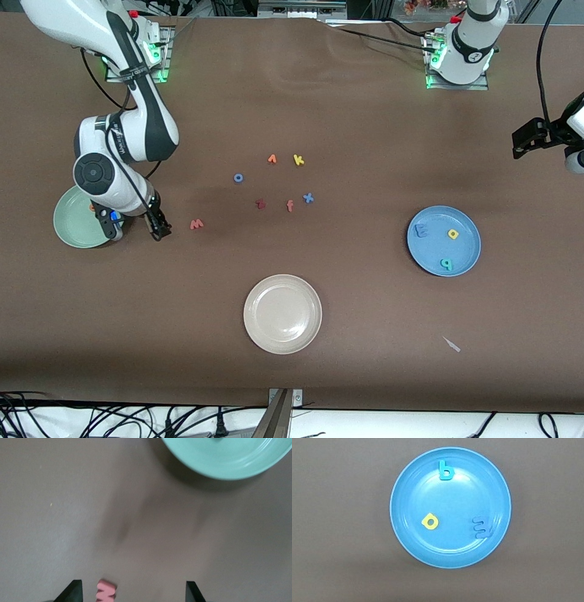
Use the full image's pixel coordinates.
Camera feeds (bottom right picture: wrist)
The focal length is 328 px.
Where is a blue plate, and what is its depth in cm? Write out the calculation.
Position in the image: (451, 552)
Edge pixels: (389, 508), (511, 508)
Apparent size = 511 - 389 = 122 px
Actual size ≈ 19.8 cm
Depth = focal length · actual size / apparent size = 328 · 19.8 / 122 = 53.2 cm
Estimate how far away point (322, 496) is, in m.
0.550
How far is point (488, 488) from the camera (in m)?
0.537
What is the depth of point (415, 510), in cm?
54.6
